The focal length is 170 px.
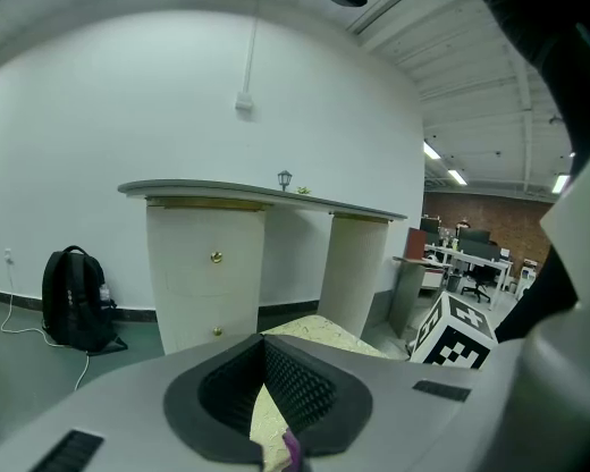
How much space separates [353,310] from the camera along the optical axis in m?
0.809

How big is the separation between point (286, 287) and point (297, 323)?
0.706m

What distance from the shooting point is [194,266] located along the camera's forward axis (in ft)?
1.172

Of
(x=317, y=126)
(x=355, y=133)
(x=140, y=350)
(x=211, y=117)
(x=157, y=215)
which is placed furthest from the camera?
(x=355, y=133)

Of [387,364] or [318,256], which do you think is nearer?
[387,364]

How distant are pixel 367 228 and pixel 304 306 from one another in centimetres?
73.3

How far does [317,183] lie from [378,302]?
1.281 meters

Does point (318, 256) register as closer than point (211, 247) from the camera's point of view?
No

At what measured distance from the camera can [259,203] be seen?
0.468 metres

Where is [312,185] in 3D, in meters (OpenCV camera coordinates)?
(0.112, -0.314, 1.065)

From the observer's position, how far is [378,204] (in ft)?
4.450

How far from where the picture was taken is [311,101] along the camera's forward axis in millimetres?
982

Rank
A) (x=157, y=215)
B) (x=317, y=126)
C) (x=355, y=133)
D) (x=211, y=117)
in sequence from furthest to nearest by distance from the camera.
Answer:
(x=355, y=133)
(x=317, y=126)
(x=211, y=117)
(x=157, y=215)

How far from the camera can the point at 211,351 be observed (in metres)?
0.073

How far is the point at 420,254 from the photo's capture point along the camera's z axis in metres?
1.716

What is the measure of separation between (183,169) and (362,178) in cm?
117.5

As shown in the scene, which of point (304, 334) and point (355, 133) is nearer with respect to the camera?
point (304, 334)

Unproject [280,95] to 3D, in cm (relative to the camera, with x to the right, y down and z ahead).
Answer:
(-5.6, -85.1, 89.2)

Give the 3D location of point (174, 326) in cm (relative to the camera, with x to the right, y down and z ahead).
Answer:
(-34.2, 26.1, 37.9)

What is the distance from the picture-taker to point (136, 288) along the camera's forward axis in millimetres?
679

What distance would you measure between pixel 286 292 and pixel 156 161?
109.1 centimetres

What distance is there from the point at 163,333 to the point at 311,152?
1.166 meters

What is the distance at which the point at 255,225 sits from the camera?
1.516 feet
